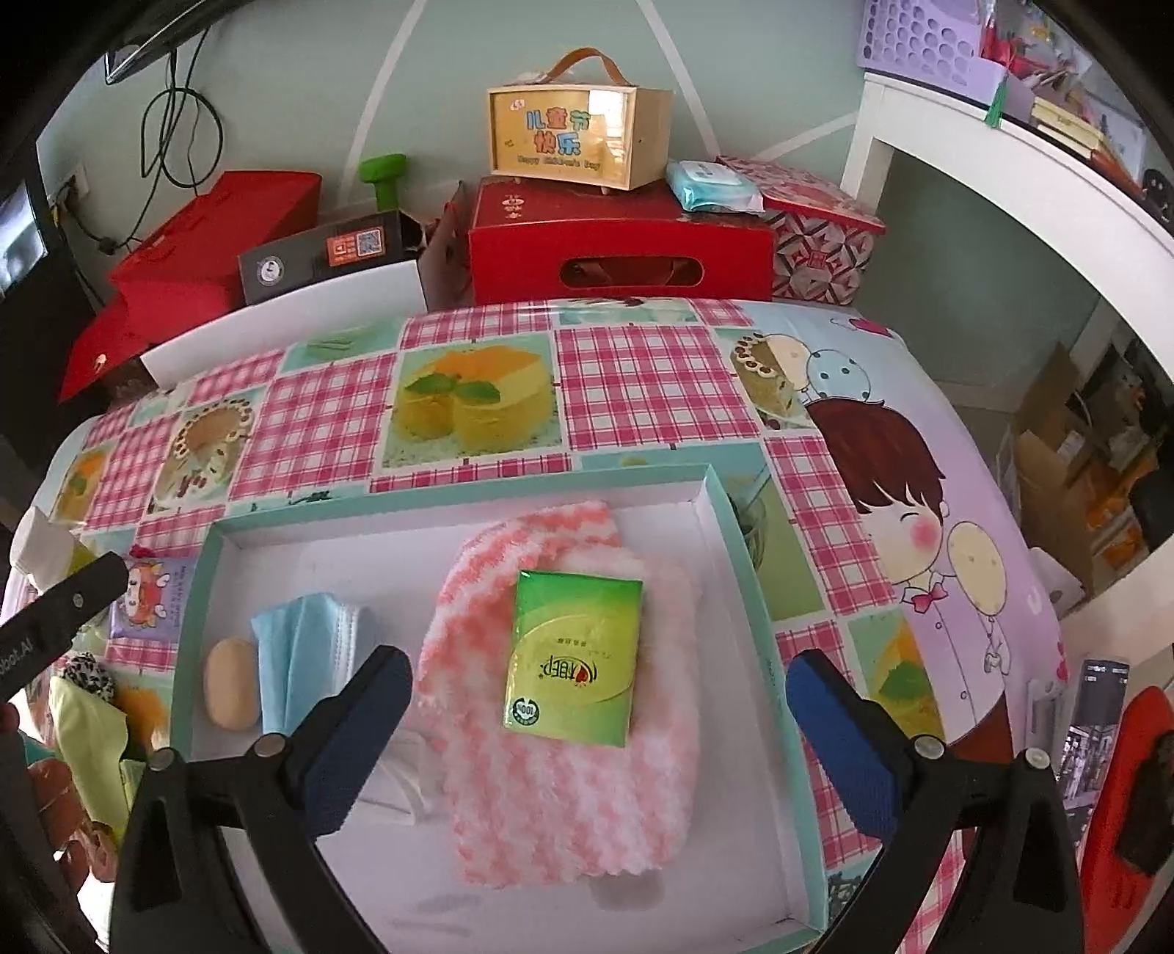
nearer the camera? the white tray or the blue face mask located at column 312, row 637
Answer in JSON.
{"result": "white tray"}
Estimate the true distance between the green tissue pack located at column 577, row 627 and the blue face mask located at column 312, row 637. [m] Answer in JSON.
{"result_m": 0.126}
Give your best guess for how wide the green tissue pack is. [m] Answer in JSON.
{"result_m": 0.046}
